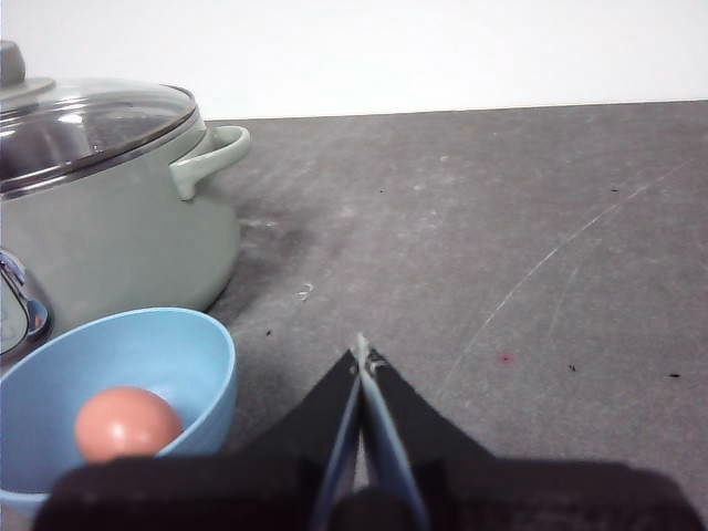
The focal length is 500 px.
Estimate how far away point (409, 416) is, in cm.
9.2
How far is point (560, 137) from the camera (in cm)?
59.8
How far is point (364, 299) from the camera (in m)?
0.369
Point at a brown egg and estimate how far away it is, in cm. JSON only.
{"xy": [124, 420], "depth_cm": 23.7}
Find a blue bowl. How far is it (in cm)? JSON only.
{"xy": [175, 353], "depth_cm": 29.1}
